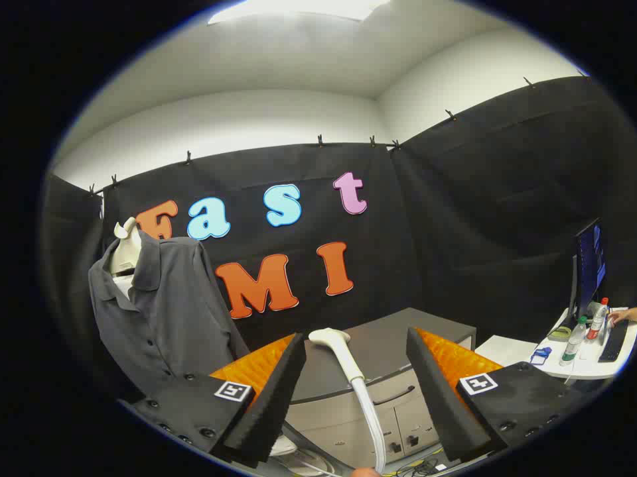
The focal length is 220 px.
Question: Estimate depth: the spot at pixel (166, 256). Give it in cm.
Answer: 40.9

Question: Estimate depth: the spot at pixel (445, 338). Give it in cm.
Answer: 40.7

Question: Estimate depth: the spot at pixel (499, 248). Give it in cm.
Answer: 82.3

